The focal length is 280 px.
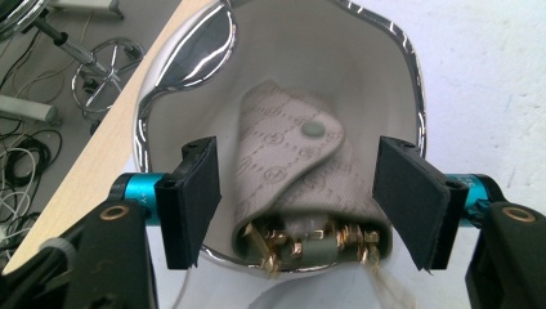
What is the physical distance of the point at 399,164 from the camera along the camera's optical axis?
8.7 cm

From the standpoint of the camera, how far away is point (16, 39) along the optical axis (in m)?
1.498

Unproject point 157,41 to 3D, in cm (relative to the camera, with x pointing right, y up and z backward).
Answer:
(-13.2, 12.9, -31.8)

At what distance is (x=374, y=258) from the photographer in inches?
3.45

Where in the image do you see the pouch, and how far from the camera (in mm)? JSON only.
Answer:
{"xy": [303, 179], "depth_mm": 91}

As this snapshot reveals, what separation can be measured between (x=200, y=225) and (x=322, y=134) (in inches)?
2.10

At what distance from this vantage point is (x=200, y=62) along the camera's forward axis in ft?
0.349

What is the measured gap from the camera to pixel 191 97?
0.428 feet

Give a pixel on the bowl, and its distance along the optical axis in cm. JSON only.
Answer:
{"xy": [193, 58], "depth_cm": 10.7}

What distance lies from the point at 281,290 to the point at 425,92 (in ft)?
0.563

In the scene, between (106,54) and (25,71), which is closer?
(106,54)

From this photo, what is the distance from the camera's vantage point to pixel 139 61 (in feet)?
3.700

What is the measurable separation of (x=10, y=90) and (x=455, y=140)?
6.162 feet

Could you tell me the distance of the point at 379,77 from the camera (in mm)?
126

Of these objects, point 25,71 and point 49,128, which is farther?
point 25,71

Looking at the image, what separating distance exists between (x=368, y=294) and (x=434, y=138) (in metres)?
0.111

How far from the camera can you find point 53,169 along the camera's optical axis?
3.761ft

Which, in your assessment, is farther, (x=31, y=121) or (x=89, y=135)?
(x=31, y=121)

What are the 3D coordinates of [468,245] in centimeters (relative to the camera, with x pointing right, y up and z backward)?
(11.6, -5.4, -16.5)
